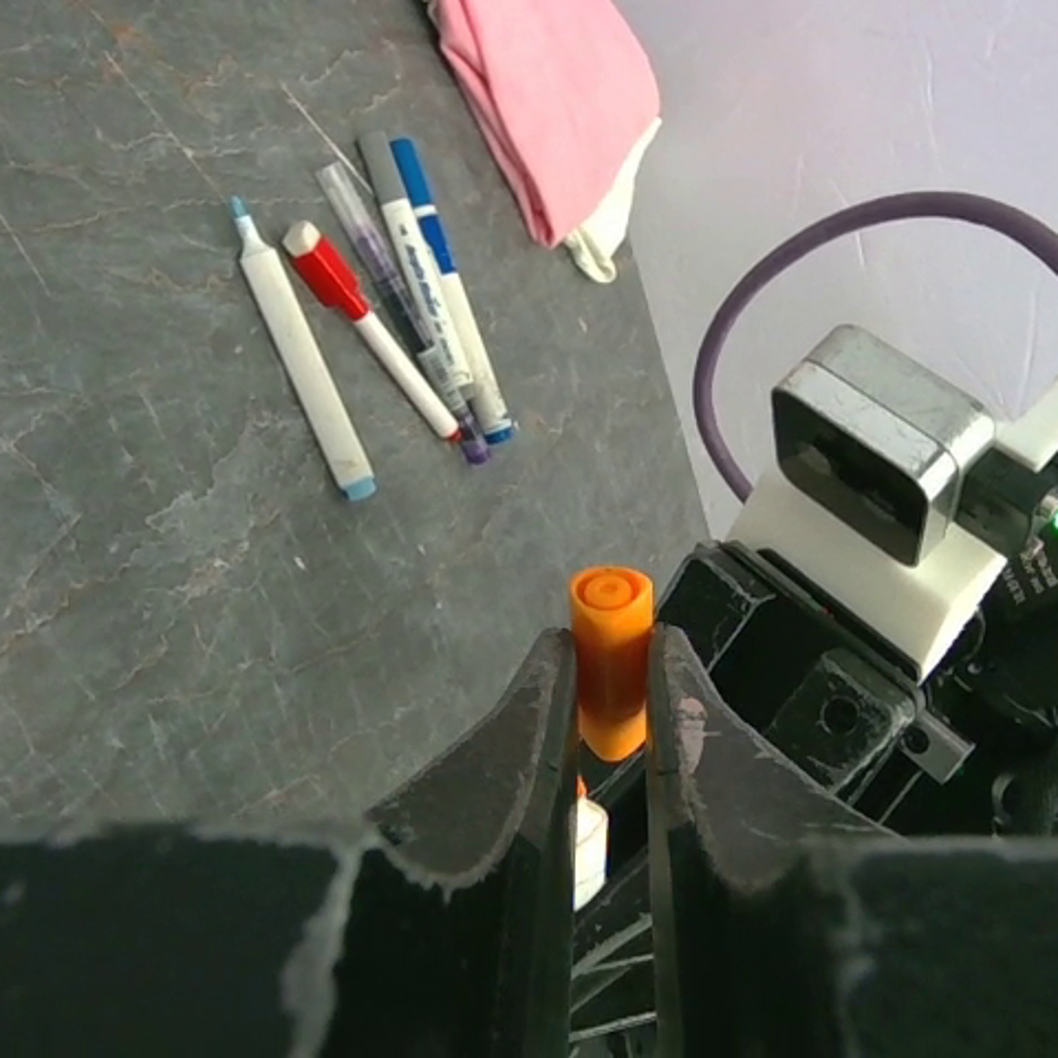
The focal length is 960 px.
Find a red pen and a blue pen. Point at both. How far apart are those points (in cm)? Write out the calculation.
Red pen: pixel (327, 276), depth ≈ 35.7 cm
Blue pen: pixel (490, 406), depth ≈ 44.5 cm
Gap in the image plane ≈ 6.2 cm
Depth gap = 44.5 − 35.7 = 8.8 cm
Straight-line distance = √(gap in the image plane² + depth gap²) = √(6.2² + 8.8²) = 10.8 cm
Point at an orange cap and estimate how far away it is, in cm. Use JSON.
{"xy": [613, 594], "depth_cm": 13.6}
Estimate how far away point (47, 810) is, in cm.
22.5
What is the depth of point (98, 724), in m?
0.242
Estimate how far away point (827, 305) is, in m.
0.738
